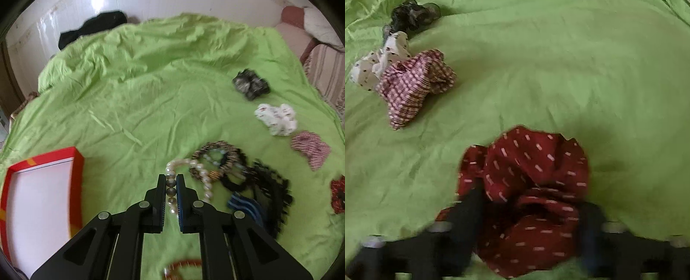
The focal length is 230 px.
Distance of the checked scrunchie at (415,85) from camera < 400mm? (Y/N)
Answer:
Y
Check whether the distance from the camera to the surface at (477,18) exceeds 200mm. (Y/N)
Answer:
Y
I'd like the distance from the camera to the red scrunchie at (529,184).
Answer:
~101mm
